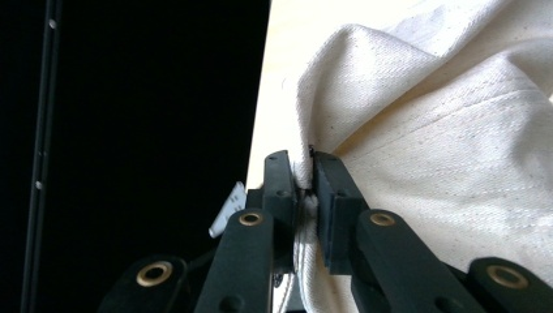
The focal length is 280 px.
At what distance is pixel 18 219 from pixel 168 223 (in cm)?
47.3

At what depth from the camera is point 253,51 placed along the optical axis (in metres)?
1.224

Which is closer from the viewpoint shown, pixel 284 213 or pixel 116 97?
pixel 284 213

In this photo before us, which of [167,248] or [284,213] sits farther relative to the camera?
[167,248]

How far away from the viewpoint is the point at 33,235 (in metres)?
0.943

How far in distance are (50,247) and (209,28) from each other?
0.977m

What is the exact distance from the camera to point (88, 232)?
39.85 inches

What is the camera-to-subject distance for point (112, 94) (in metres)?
0.991

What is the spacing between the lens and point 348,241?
8.0 centimetres

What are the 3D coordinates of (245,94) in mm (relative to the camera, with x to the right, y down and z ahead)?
(-131, -268, 1233)

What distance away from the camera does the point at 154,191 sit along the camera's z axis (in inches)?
43.52

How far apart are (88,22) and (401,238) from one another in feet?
3.882

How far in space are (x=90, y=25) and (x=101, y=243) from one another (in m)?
0.765

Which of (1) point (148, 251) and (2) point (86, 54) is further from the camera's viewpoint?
(1) point (148, 251)

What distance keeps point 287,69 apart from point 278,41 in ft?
0.271

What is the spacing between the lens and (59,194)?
37.57 inches

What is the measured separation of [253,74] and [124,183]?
67.8 cm

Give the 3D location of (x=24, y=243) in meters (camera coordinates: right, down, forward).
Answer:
(-0.842, 0.291, 0.942)

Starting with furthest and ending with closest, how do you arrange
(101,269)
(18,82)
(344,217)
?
(101,269) → (18,82) → (344,217)

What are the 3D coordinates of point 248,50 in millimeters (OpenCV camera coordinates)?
(-118, -454, 1212)

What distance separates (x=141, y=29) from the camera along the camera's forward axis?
1008mm

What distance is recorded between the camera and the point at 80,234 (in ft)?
3.284

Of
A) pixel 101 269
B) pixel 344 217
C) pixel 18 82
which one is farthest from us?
pixel 101 269
